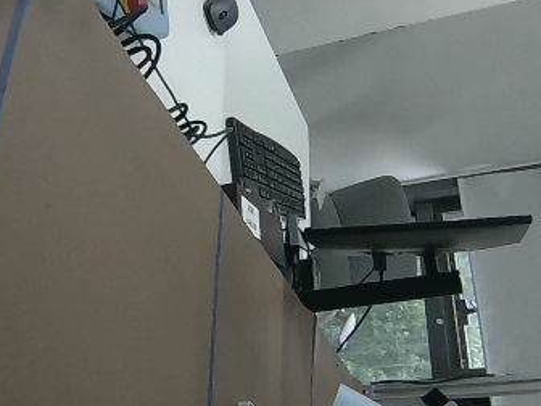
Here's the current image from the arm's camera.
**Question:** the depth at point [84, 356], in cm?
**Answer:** 54.9 cm

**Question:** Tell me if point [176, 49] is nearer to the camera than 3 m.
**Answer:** yes

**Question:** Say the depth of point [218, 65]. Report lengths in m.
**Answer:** 1.303 m

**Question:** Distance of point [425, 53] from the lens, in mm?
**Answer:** 2542 mm

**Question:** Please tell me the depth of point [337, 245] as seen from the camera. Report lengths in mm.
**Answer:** 1223 mm

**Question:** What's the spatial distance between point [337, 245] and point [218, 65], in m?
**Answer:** 0.375 m

